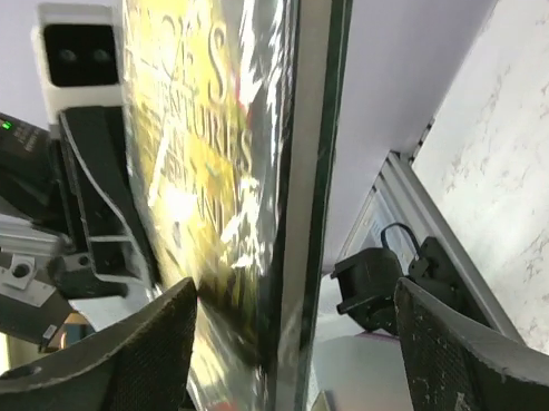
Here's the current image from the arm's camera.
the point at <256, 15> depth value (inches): 3.4
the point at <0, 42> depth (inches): 23.7
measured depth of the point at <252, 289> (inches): 4.2
